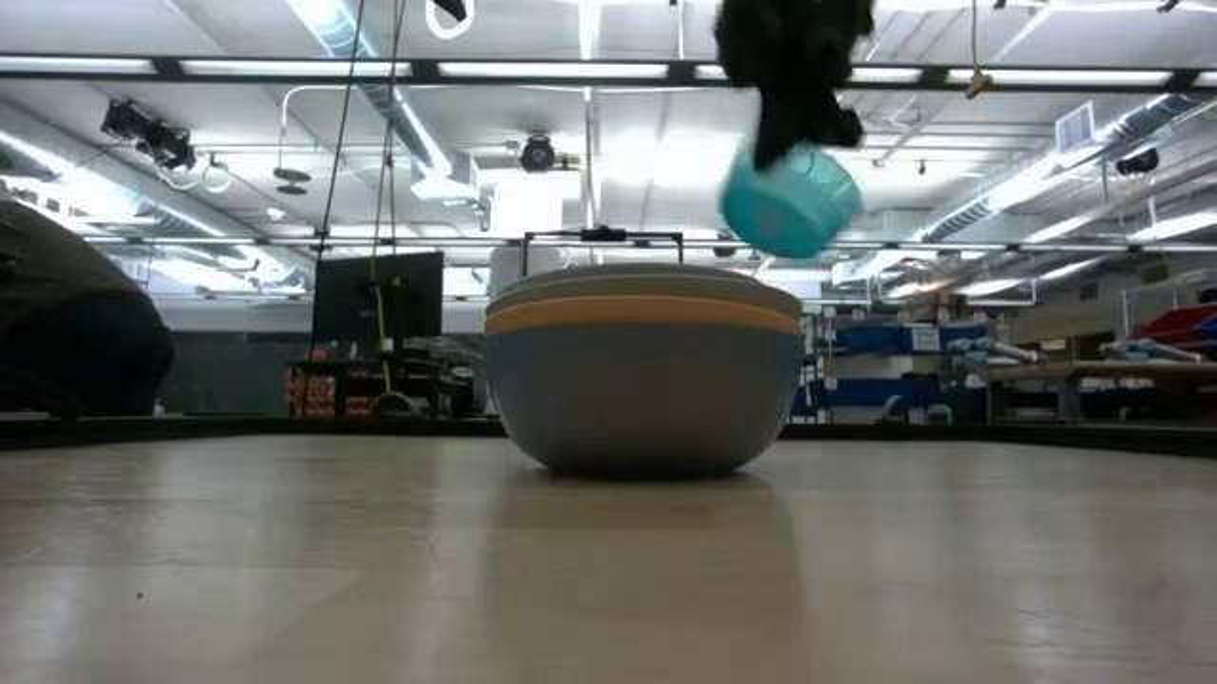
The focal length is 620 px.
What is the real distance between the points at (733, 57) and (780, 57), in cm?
7.2
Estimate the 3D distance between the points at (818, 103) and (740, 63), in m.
0.09
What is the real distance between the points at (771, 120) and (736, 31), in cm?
9.0
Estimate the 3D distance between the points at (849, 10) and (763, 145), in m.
0.12
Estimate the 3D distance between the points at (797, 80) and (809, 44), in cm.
2.5
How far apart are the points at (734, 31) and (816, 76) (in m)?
0.09
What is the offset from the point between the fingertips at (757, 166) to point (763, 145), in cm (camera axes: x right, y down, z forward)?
0.3, -1.4, -0.7
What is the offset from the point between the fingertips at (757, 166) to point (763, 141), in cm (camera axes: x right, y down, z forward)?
0.3, -1.7, -0.7
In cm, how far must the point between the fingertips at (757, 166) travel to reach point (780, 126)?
3.3
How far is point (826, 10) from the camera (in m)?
0.46
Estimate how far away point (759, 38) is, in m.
0.50
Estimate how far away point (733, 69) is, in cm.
53.4
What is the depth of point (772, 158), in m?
0.48
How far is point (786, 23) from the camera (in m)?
0.44
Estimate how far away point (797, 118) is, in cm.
46.6
